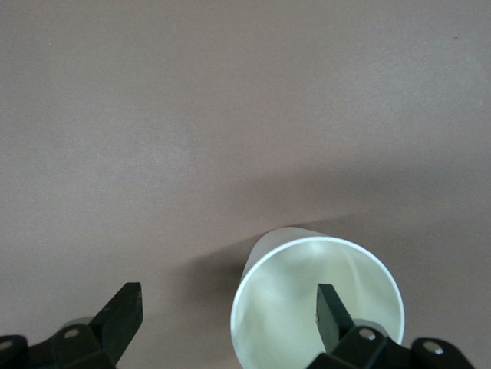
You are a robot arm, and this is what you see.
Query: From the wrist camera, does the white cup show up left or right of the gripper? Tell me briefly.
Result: That's right.
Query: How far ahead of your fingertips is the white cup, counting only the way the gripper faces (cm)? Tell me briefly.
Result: I'd say 1.7 cm.
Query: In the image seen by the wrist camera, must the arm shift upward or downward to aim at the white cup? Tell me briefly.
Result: Down in the wrist-cam view.
